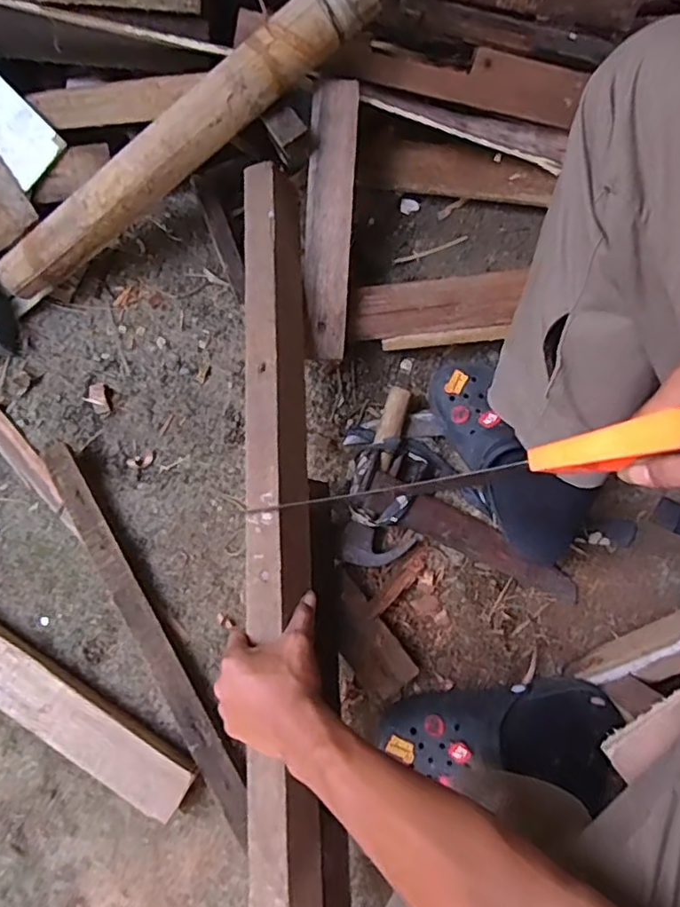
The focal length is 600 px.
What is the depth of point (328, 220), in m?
0.681
